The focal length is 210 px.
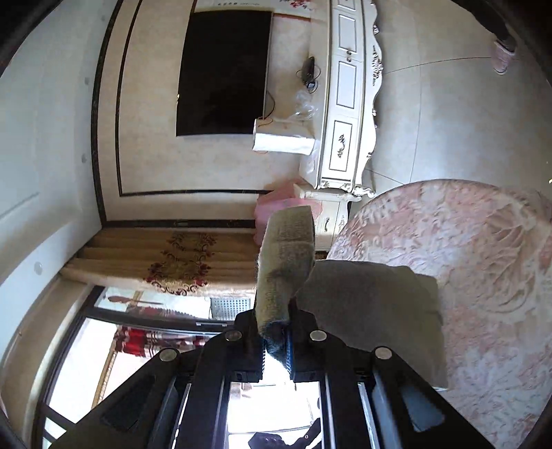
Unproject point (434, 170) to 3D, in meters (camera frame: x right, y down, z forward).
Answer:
(0.801, -0.339, 0.789)

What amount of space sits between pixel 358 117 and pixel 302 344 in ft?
4.693

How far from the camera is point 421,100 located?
75.3cm

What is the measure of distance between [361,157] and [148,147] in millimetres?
1698

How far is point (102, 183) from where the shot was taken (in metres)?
1.559

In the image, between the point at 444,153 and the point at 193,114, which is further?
the point at 193,114

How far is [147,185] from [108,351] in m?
1.573

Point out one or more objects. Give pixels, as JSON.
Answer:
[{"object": "pink tablecloth", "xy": [483, 276]}]

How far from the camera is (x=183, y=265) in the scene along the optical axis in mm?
1406

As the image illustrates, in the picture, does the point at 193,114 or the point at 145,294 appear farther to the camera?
the point at 145,294

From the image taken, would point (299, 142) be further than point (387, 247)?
Yes

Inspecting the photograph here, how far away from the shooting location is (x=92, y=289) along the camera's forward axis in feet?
4.409

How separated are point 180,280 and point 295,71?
1.809 m

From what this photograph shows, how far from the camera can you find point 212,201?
1811 mm

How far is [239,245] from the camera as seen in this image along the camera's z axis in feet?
5.722

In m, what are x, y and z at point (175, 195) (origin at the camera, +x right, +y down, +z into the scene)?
(-0.865, -0.385, 1.743)

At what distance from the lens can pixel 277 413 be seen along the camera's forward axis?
2.003m

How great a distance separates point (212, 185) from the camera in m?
1.745
